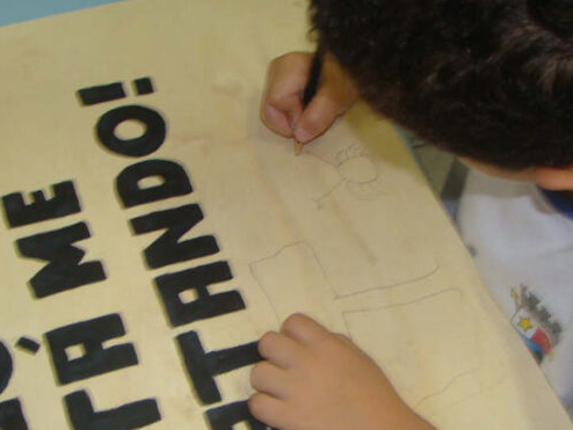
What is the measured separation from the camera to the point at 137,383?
611mm

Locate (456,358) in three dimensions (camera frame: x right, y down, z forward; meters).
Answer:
(0.13, 0.11, 0.66)

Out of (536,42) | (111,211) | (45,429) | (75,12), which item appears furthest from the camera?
(75,12)

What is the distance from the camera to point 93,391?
60 cm

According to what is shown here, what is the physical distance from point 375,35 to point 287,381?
25cm

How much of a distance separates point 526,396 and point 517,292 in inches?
6.1

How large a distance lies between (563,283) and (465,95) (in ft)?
0.95

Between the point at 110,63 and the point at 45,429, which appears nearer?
the point at 45,429

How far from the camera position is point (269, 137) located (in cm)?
77

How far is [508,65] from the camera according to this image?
48 centimetres

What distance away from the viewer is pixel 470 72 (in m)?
0.50

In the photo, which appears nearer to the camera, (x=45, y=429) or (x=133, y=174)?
(x=45, y=429)

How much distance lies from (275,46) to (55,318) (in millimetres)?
358

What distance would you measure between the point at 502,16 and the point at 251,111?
0.35m

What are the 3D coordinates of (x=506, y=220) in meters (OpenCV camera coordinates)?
(0.20, 0.01, 0.80)

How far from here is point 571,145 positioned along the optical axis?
21.7 inches

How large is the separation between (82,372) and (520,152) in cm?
35

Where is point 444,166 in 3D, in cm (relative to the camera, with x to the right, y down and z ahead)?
(28, -8, 152)

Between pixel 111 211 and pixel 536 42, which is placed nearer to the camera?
pixel 536 42

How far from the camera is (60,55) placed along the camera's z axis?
0.80 m

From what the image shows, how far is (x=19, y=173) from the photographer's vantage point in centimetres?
72

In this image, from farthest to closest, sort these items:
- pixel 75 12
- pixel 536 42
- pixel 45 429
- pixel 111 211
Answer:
1. pixel 75 12
2. pixel 111 211
3. pixel 45 429
4. pixel 536 42

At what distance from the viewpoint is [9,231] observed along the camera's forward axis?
68cm
